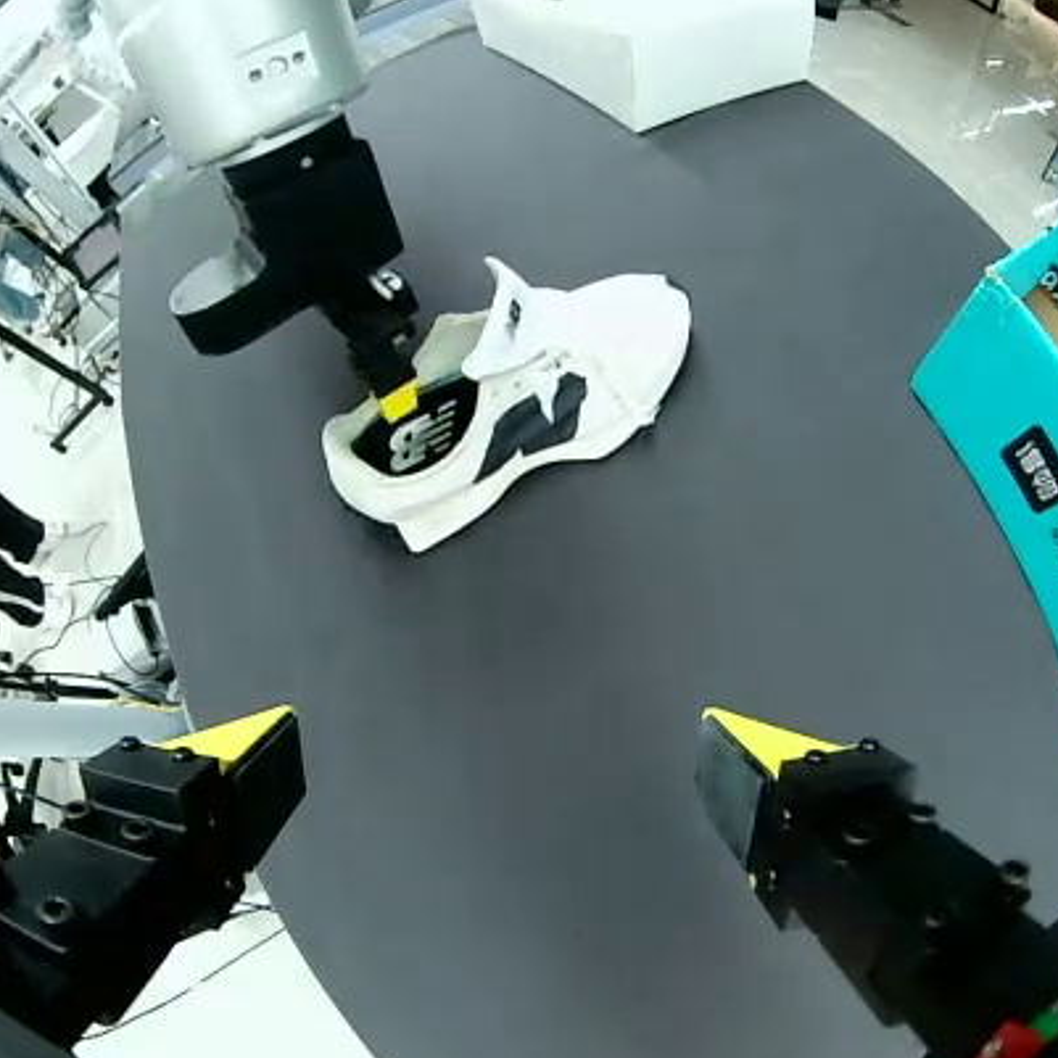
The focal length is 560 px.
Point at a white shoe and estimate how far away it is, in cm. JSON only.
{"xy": [544, 383], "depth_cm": 34.9}
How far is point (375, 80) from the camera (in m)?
0.653
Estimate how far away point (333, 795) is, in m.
0.379
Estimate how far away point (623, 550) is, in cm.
38.4
